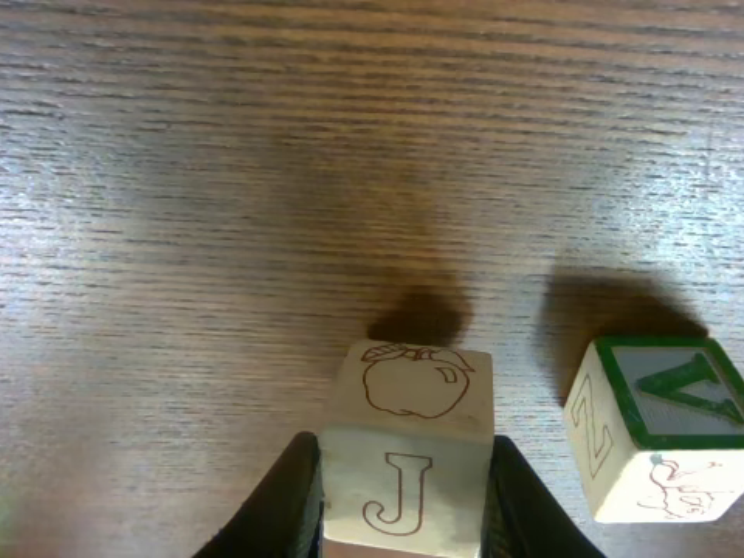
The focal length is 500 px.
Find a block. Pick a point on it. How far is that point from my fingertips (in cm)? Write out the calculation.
Where the fingertips would meet: at (400, 461), depth ≈ 9.5 cm
Block: at (676, 440), depth ≈ 9.6 cm
Forward = object depth − fingertip depth = 9.6 − 9.5 = 0.1 cm
Right of the fingertips ≈ 5.3 cm
Down from the fingertips ≈ -0.3 cm
Total distance = √(forward² + right² + down²) = √(0.1² + 5.3² + (-0.3)²) = 5.3 cm
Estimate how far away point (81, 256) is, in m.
0.099
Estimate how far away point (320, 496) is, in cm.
9.1
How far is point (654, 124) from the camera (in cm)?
8.3
